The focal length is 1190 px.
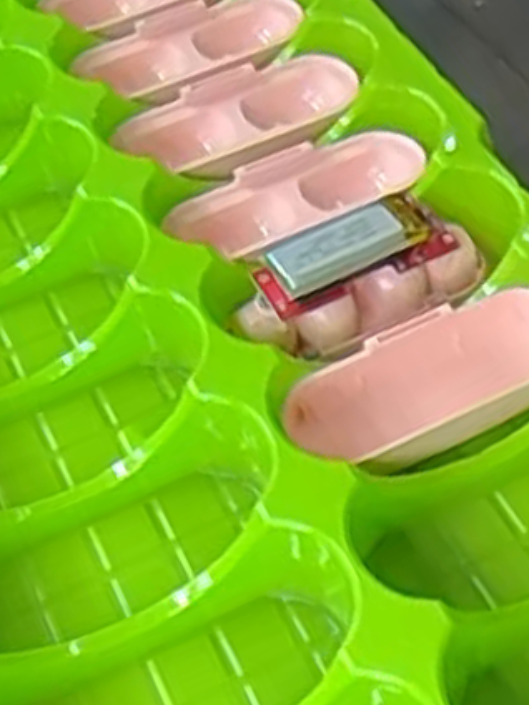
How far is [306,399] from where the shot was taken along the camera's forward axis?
24.4 cm

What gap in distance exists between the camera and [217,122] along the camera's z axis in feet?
0.955

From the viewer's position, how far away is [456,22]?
1387mm

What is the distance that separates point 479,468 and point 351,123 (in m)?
0.093

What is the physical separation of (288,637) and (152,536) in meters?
0.034

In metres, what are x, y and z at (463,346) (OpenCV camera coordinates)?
(0.042, -0.001, 0.253)

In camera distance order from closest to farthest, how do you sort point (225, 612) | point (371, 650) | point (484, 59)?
point (371, 650)
point (225, 612)
point (484, 59)

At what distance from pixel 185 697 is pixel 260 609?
21 millimetres

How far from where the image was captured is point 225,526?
0.772ft

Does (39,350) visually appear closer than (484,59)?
Yes

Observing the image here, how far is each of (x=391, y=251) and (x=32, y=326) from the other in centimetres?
8.7

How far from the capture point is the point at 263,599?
225 millimetres

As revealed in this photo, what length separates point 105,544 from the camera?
0.775 ft

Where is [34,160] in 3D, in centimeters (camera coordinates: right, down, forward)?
(-5.7, -4.7, 28.7)

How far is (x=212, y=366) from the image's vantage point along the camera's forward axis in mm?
229

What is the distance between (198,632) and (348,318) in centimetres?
7.3

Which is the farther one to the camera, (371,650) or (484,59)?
(484,59)

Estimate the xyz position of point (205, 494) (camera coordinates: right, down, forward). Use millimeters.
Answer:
(-12, 28, 241)

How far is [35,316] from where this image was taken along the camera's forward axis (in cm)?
27.6

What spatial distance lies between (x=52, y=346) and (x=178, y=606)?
76 millimetres

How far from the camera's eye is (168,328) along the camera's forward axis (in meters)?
0.251

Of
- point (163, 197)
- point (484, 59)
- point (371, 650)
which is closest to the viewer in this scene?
point (371, 650)
